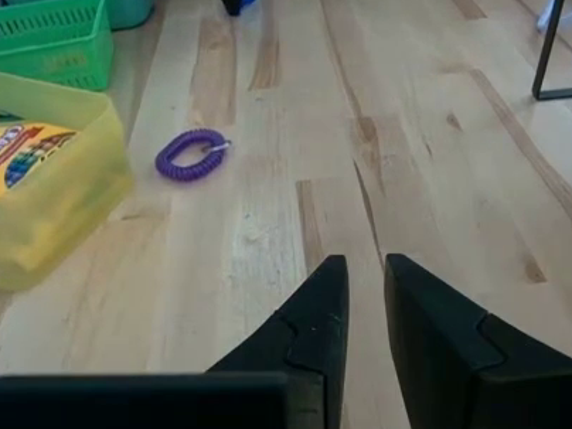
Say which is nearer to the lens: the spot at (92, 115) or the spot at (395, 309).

Weighing the spot at (92, 115) against the spot at (395, 309) for camera distance, the nearer is the spot at (395, 309).

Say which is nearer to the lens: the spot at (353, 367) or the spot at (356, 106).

Weighing the spot at (353, 367) against the spot at (356, 106) for camera distance, the nearer is the spot at (353, 367).

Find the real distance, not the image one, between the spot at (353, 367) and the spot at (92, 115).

From the spot at (353, 367) to the spot at (92, 115) it is 241 mm.

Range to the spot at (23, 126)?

The camera sees the spot at (23, 126) at a depth of 352 mm.

